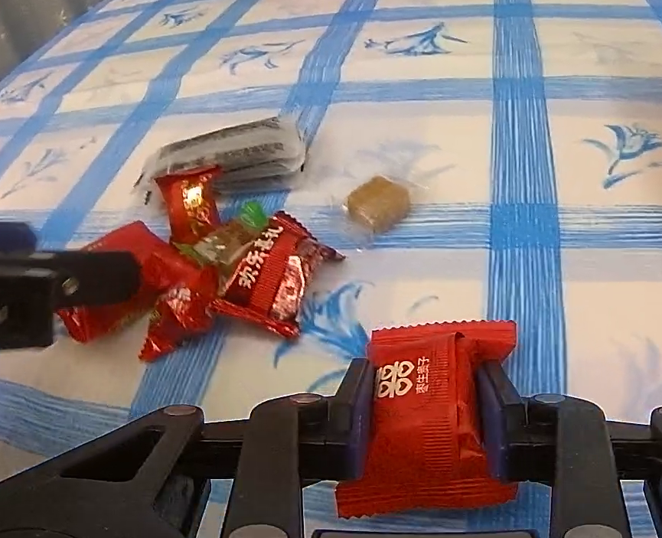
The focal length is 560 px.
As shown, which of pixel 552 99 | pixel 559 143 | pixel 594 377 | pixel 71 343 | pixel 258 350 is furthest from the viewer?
pixel 552 99

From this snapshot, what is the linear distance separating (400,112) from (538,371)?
0.547ft

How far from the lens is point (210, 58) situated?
386 millimetres

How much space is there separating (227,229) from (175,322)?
0.046 metres

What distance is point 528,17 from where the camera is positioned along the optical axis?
13.45 inches

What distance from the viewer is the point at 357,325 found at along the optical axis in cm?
20.1

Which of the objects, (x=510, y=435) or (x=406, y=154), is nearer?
(x=510, y=435)

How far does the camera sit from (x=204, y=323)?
20.2 centimetres

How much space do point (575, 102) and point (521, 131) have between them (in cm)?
3.9

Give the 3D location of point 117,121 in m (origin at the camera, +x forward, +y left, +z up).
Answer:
(0.355, 0.144, 0.095)

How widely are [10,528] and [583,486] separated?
73mm

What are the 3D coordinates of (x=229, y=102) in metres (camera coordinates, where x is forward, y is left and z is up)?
(0.335, 0.063, 0.099)

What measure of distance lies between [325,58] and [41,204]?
0.195m

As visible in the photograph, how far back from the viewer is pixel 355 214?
22.9 centimetres

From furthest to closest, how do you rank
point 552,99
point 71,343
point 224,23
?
point 224,23, point 552,99, point 71,343

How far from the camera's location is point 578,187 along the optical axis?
0.223m

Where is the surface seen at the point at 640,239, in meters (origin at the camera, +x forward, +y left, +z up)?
(0.196, -0.117, 0.011)

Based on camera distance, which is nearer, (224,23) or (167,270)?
(167,270)

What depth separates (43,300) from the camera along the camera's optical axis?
14.8cm

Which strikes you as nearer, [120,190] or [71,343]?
[71,343]

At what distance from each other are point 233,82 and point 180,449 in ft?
1.013

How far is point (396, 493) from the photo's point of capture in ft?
0.395

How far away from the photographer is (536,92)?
0.909 ft
